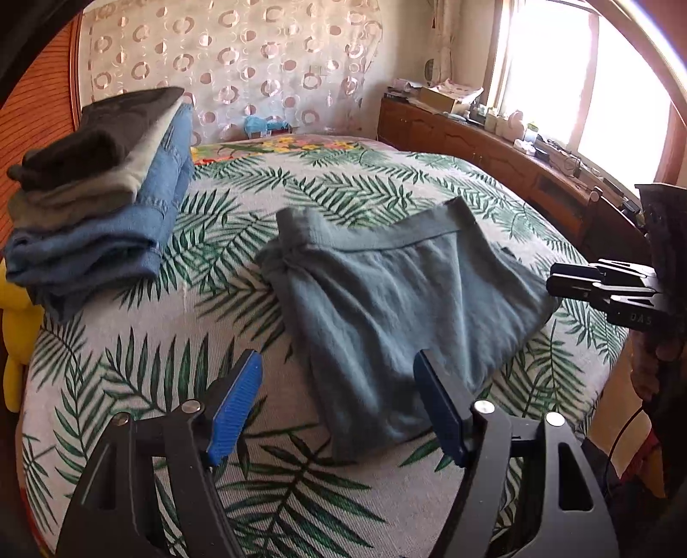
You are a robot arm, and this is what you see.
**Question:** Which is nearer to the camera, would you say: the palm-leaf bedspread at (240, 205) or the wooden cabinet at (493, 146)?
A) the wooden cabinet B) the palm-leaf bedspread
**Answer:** B) the palm-leaf bedspread

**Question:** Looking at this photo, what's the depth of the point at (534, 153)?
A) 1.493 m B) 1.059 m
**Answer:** B) 1.059 m

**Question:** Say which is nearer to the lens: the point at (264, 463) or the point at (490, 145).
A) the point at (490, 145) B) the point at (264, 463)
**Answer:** B) the point at (264, 463)

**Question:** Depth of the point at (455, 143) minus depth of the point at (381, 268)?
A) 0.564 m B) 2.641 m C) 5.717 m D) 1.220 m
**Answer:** D) 1.220 m

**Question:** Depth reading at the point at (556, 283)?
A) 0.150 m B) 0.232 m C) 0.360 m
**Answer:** A) 0.150 m

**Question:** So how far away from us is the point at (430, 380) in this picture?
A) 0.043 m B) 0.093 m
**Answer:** B) 0.093 m

